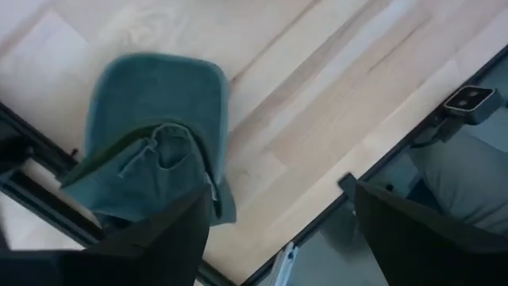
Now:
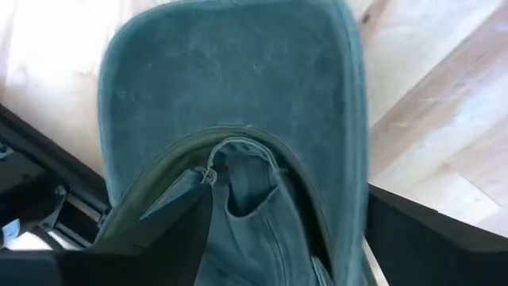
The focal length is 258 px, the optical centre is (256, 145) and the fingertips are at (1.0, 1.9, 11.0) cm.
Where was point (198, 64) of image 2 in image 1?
[153, 83]
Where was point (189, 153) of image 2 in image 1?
[138, 131]
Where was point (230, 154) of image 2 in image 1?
[164, 133]
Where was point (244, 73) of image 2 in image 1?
[177, 92]
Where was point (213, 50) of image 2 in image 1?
[163, 78]
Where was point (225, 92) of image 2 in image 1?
[166, 100]
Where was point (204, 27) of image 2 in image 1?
[160, 67]
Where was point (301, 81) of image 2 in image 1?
[203, 98]
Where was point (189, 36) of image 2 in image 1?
[152, 70]
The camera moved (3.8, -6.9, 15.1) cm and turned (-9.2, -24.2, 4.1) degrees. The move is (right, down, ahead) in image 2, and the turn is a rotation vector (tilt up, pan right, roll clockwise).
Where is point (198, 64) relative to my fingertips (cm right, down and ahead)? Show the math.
Match in image 1: (153, 83)
Lens distortion: small
With the camera's turn undone = (153, 83) rotated by (9.2, 24.2, -4.1) degrees = (260, 47)
Disparity in x = 260 - 198 = 62 px
Pixels from centre = 260 - 256 = 4 px
Depth = (focal length * move right - pixels from centre * move ahead) / disparity = (258 * 3.8 - 4 * 15.1) / 62 = (980.4 - 60.4) / 62 = 920 / 62 = 14.8 cm
Right of the camera = (x - centre x) * depth / focal length = (198 - 256) * 14.8 / 258 = -3.3 cm
Down from the camera = (y - centre y) * depth / focal length = (64 - 145) * 14.8 / 258 = -4.6 cm
Offset = (right, down, depth) - fingertips = (-3.3, -4.6, 14.8) - (1.0, 1.9, 11.0) = (-4.3, -6.5, 3.8) cm
Between the fingers? no
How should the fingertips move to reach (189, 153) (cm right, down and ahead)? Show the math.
Match in image 1: (138, 131)
Lens distortion: small
With the camera's turn undone = (138, 131) rotated by (9.2, 24.2, -4.1) degrees = (251, 96)
Disparity in x = 251 - 189 = 62 px
Pixels from centre = 251 - 256 = -5 px
Depth = (focal length * move right - pixels from centre * move ahead) / disparity = (258 * 3.8 - (-5) * 15.1) / 62 = (980.4 - (-75.5)) / 62 = 1055.9 / 62 = 17.0 cm
Right of the camera = (x - centre x) * depth / focal length = (189 - 256) * 17.0 / 258 = -4.4 cm
Down from the camera = (y - centre y) * depth / focal length = (153 - 145) * 17.0 / 258 = 0.5 cm
Offset = (right, down, depth) - fingertips = (-4.4, 0.5, 17.0) - (1.0, 1.9, 11.0) = (-5.4, -1.4, 6.0) cm
Between the fingers? no
